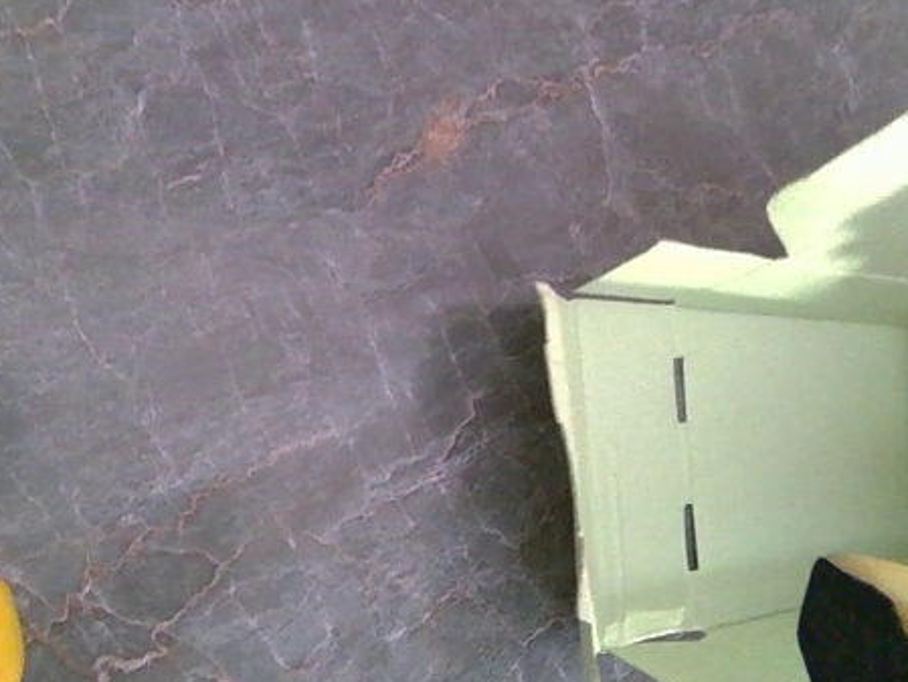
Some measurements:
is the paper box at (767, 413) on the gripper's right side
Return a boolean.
true

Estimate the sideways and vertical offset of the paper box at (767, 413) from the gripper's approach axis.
12.3 cm right, 8.0 cm down

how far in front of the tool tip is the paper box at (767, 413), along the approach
16.0 cm

